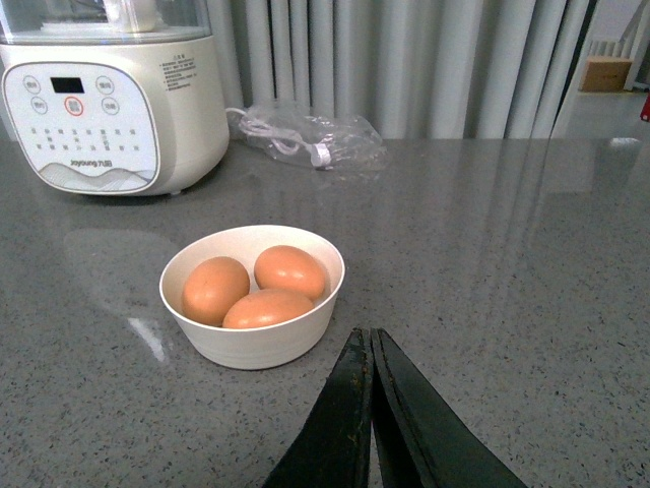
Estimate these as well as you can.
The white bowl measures 10.6 cm across.
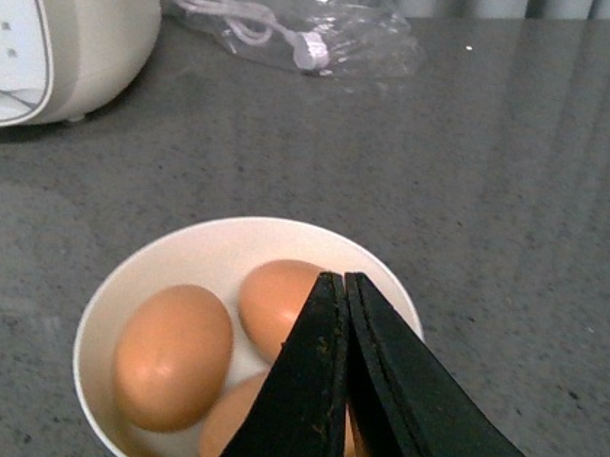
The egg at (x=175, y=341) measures 3.9 cm across.
